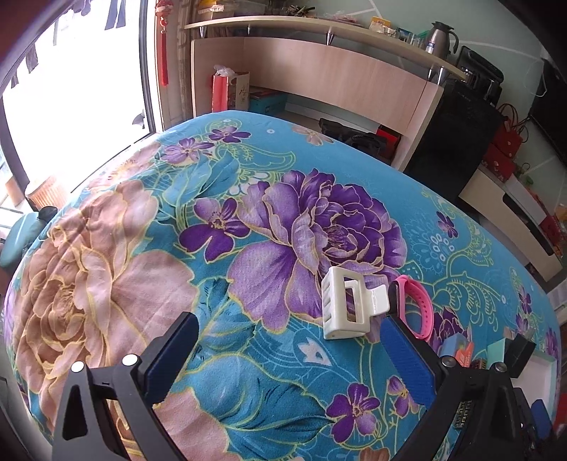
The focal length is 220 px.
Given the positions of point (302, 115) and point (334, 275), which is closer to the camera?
point (334, 275)

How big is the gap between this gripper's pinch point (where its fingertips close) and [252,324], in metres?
0.043

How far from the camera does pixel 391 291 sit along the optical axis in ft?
0.598

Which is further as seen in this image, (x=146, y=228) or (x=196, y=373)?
(x=146, y=228)

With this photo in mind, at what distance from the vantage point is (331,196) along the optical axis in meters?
0.255

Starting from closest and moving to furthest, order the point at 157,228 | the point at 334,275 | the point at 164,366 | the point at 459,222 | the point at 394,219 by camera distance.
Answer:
the point at 164,366 < the point at 334,275 < the point at 157,228 < the point at 394,219 < the point at 459,222

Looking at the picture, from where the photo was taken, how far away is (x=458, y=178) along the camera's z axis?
2.900 feet

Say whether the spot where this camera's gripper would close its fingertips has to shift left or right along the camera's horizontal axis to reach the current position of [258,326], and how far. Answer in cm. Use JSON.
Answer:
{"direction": "left", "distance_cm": 2.2}

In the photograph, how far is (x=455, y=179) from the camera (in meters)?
0.899

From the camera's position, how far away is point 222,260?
0.605 ft

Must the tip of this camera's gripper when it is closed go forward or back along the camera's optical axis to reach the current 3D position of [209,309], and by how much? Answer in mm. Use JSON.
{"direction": "forward", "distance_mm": 27}

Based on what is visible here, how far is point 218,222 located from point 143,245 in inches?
3.09

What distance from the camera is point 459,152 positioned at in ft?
2.586

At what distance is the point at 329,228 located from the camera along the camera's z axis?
22.5 cm

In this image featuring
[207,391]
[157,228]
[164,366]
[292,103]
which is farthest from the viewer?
[292,103]

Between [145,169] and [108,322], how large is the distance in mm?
197

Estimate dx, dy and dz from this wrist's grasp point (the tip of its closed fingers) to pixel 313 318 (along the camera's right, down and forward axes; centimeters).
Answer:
(2.1, 2.1, 4.0)

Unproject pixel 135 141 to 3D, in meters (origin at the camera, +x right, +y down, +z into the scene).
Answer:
(-1.092, -0.778, 1.134)

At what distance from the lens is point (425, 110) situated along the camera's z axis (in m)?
0.612

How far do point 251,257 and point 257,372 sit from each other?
0.317 ft

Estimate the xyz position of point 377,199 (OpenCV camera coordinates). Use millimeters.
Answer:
(118, -66, 264)

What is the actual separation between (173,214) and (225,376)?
0.155 meters

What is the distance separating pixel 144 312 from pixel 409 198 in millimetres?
349

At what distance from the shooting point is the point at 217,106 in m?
1.033

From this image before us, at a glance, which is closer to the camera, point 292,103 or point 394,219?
point 394,219

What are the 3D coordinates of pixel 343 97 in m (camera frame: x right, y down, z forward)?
(0.337, -0.928, 1.056)

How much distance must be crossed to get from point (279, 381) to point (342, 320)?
0.063 m
